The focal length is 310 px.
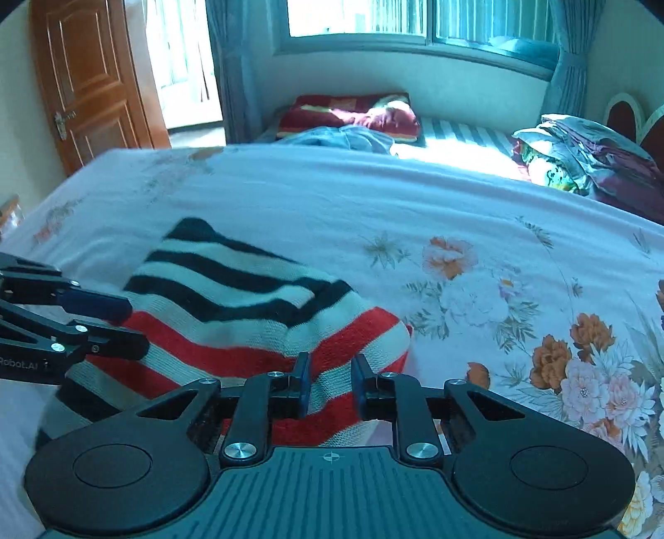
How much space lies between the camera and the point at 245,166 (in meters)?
0.440

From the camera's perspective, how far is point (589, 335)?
0.218 meters

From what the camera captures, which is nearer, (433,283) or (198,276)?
(198,276)

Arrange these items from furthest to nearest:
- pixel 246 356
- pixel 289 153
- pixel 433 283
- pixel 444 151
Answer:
pixel 444 151 → pixel 289 153 → pixel 433 283 → pixel 246 356

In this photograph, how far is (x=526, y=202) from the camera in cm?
35.8

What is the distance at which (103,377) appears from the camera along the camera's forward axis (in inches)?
6.10

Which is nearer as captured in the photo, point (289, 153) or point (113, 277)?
point (113, 277)

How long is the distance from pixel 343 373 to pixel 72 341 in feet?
0.488

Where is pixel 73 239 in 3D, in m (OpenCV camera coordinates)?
(-0.382, -0.069, 0.334)

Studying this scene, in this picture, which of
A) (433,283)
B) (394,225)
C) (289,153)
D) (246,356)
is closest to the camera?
(246,356)

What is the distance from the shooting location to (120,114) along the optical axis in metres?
1.590

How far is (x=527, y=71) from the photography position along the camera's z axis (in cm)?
116.6

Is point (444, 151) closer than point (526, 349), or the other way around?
point (526, 349)

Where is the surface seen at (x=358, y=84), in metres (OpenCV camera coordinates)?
(0.149, -1.141, 1.475)

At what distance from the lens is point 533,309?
0.797ft

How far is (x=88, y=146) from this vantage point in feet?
4.710

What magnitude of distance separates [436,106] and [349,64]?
0.541m

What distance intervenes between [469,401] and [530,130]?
1.457 m

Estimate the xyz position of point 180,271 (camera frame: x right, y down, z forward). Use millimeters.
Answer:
(-124, -13, 232)

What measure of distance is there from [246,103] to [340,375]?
1.845 meters

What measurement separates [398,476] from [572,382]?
237mm

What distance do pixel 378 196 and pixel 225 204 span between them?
0.627 ft

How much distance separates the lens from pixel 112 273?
29.2cm
